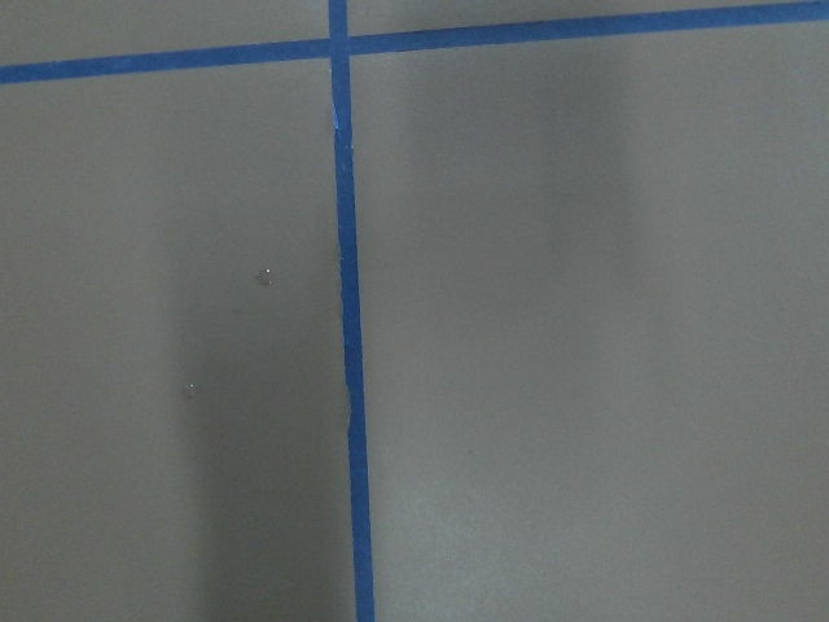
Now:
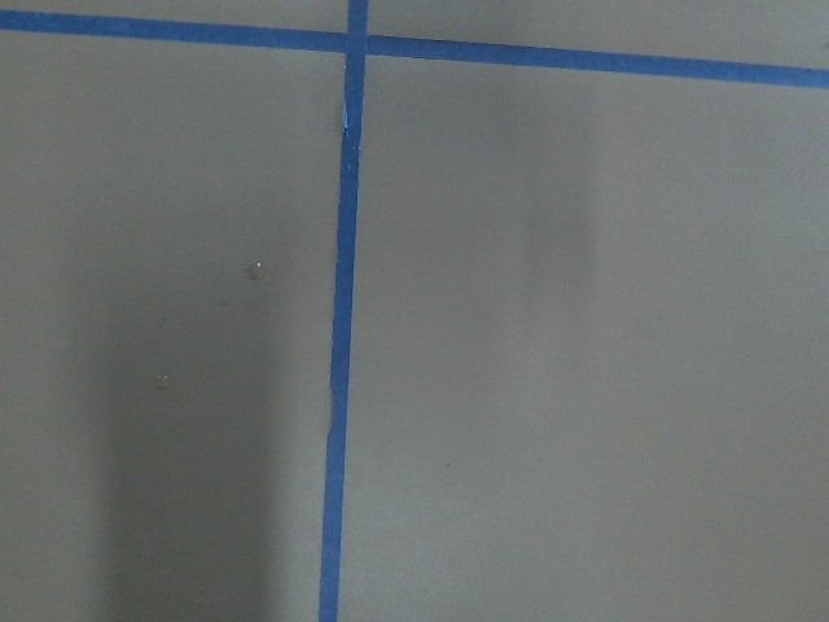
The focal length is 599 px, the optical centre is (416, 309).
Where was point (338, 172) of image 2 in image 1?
[334, 173]
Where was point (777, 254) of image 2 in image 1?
[803, 203]
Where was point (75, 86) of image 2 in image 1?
[88, 123]
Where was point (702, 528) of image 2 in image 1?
[748, 501]
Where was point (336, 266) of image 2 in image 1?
[340, 264]
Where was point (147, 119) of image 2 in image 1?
[153, 146]
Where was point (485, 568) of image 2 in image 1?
[518, 554]
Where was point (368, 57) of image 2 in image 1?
[352, 58]
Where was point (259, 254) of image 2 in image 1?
[267, 261]
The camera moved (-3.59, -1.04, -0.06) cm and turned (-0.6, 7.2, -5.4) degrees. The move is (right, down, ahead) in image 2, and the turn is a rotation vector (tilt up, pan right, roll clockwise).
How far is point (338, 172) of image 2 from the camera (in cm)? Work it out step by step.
In image 1: (334, 173)
Lens distortion: small
Corrected for the turn = (334, 173) rotated by (0.6, -7.2, 5.4) degrees = (269, 152)
Shift in x = 269 - 338 = -69 px
Pixels from centre = 269 - 416 = -147 px
Depth = (focal length · move right - pixels from centre · move ahead) / shift = (599 · (-3.59) - (-147) · (-0.06)) / (-69) = (-2150.41 - 8.82) / (-69) = -2159.23 / (-69) = 31.3 cm
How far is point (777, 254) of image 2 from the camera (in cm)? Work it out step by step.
In image 1: (803, 203)
Lens distortion: small
Corrected for the turn = (803, 203) rotated by (0.6, -7.2, 5.4) degrees = (712, 235)
Shift in x = 712 - 777 = -65 px
Pixels from centre = 712 - 416 = 296 px
Depth = (focal length · move right - pixels from centre · move ahead) / shift = (599 · (-3.59) - 296 · (-0.06)) / (-65) = (-2150.41 - (-17.76)) / (-65) = -2132.65 / (-65) = 32.8 cm
